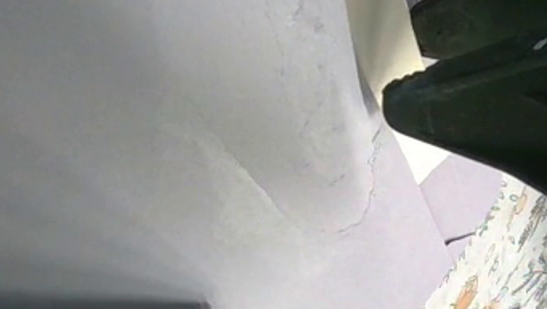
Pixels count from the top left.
Checking: how far is the spot at pixel <50, 159> from my camera right now (centimeters)?
Answer:
11.3 cm
Estimate the camera's range to the spot at pixel <530, 36>. (in centimeters)
Answer:
12.3 cm
What's the camera depth reading for the spot at pixel <108, 216> (centimeters)?
Answer:
12.4 cm
For this image, is the spot at pixel <380, 66> less than 30 cm away from the camera?
Answer:
yes
